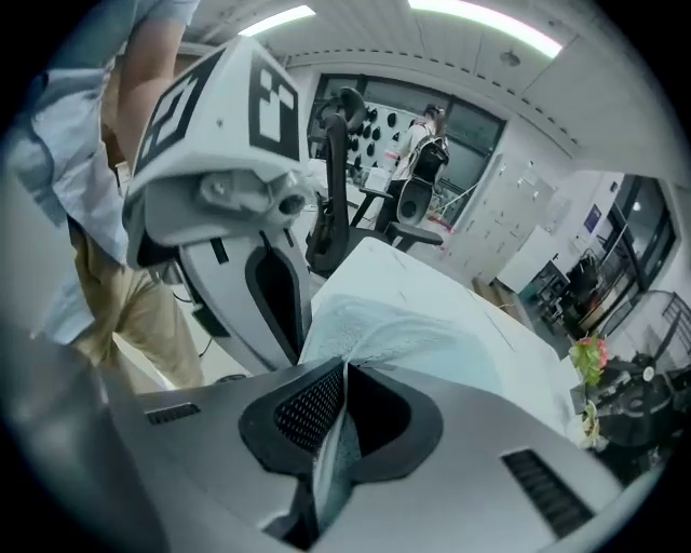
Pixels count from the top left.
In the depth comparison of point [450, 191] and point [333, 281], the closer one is point [333, 281].
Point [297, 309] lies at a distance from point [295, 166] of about 4.3 in.
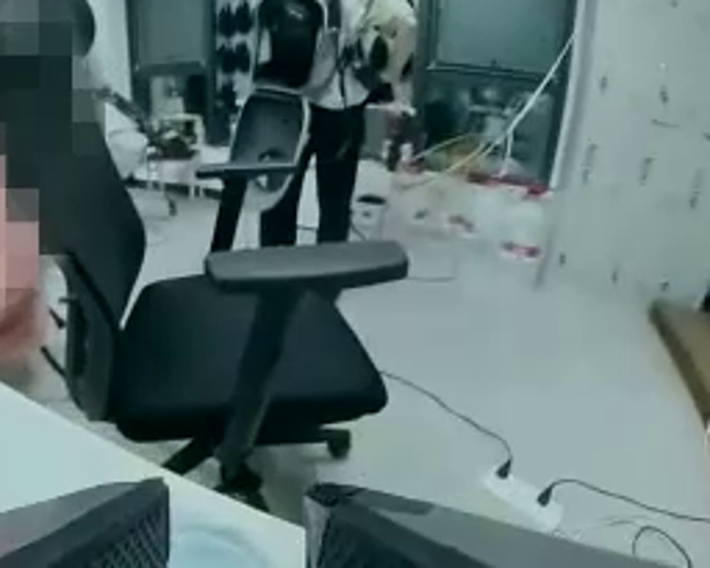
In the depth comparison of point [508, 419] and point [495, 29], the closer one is point [508, 419].
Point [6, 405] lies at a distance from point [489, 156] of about 111.2 in.
